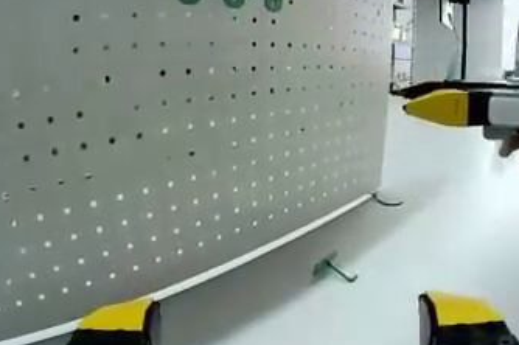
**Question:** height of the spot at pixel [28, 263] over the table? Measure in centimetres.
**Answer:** Approx. 9.0 cm

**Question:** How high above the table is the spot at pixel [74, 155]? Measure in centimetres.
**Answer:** Approx. 17.5 cm

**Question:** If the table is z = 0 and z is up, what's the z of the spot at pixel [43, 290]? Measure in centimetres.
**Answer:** Approx. 5.8 cm

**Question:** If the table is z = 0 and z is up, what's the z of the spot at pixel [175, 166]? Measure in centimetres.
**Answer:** Approx. 14.4 cm

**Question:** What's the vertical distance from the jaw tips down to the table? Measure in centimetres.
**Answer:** Approx. 16.6 cm

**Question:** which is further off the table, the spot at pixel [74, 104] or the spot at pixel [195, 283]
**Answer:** The spot at pixel [74, 104]

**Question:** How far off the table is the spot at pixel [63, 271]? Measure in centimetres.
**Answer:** Approx. 7.2 cm

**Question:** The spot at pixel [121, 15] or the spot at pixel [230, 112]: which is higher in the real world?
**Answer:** The spot at pixel [121, 15]

